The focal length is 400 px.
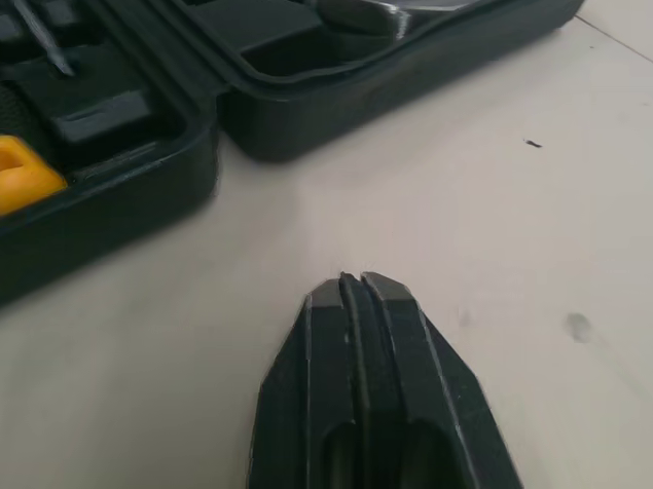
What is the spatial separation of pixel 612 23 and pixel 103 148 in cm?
24.0

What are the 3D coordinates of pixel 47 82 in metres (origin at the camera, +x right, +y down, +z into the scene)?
(-0.082, -0.048, 0.118)

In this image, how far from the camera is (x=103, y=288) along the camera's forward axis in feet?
0.344

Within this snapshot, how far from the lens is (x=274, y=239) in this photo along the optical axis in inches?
4.61

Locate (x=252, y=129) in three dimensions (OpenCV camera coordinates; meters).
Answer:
(-0.022, -0.034, 0.121)

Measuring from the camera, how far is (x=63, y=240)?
9.3 cm

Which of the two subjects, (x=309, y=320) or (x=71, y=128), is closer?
(x=309, y=320)

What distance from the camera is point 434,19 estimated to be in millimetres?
137

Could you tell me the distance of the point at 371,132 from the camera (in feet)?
0.465

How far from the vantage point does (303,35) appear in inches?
5.24

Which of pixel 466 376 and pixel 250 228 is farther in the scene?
pixel 250 228

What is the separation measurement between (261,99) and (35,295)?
0.078 m

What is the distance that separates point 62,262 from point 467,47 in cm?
14.7

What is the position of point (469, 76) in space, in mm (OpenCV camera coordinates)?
(58, -69, 165)

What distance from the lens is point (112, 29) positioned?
12.7 centimetres

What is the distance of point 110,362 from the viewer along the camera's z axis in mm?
94

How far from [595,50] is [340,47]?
0.131 m

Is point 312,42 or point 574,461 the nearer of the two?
point 574,461

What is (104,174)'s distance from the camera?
92 millimetres

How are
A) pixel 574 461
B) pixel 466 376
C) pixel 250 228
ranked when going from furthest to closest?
pixel 250 228
pixel 574 461
pixel 466 376

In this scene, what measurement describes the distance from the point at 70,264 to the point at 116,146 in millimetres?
36

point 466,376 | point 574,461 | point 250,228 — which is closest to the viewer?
point 466,376

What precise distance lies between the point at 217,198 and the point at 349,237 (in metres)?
0.042
